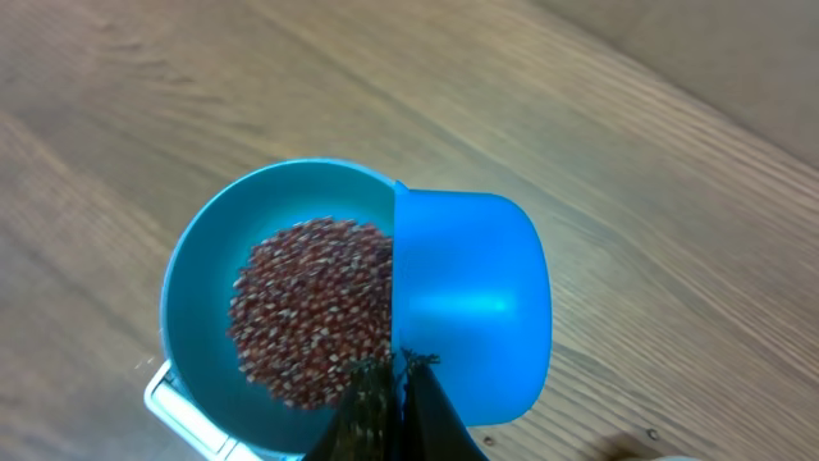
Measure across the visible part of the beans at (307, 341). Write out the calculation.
Actual size ~ 12.5 cm
Opposite edges: (306, 409), (311, 221)
Size in pixels = sqrt((311 - 306)**2 + (409 - 221)**2) = 188 px
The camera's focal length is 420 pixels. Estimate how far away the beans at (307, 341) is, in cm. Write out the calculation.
Depth = focal length * actual size / size in pixels = 420 * 12.5 / 188 = 27.9 cm
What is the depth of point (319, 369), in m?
0.267
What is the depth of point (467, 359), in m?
0.104
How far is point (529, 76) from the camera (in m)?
0.377
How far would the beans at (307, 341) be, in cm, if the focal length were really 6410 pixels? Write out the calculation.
Depth = focal length * actual size / size in pixels = 6410 * 12.5 / 188 = 426.2 cm
